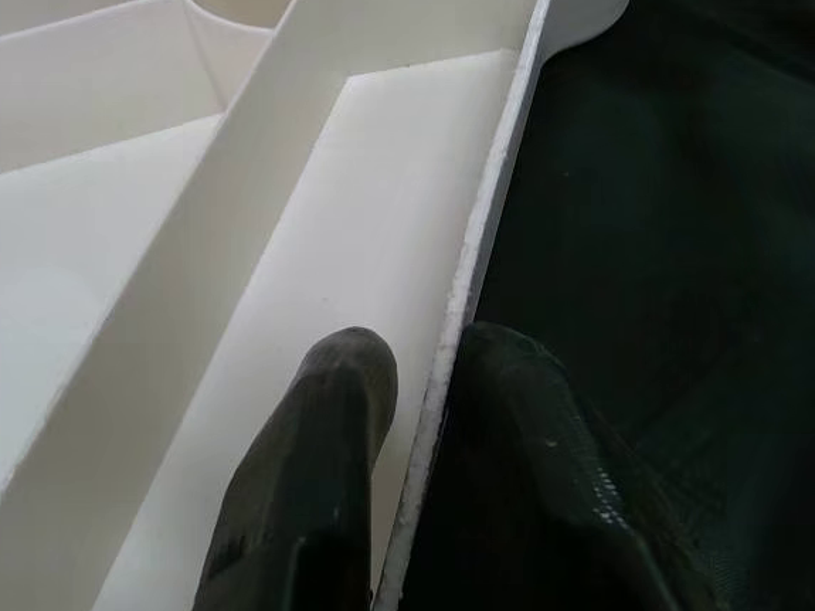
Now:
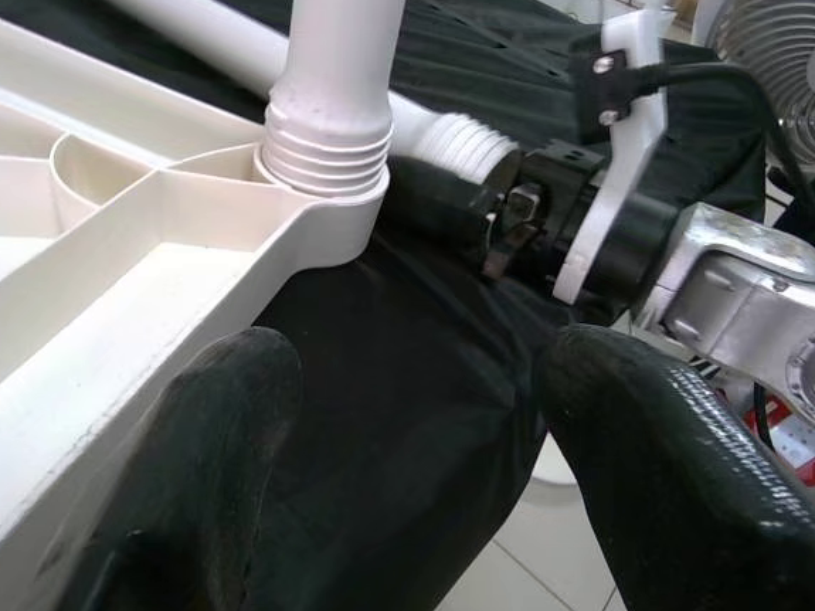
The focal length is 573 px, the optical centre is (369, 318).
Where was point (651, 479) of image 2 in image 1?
on the gripper
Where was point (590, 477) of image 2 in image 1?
on the gripper
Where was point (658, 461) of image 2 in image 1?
on the gripper
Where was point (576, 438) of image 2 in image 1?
on the gripper
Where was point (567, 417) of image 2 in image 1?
on the gripper
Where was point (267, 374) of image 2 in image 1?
on the gripper
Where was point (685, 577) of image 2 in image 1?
on the gripper
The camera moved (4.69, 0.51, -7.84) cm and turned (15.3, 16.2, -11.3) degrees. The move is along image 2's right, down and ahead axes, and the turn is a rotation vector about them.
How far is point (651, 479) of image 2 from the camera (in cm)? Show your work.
Same point in image 1: it moves with the camera, so can't triangulate
Depth ~ 6.8 cm
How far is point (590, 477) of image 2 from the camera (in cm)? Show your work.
Same point in image 1: it moves with the camera, so can't triangulate
Depth ~ 8.2 cm
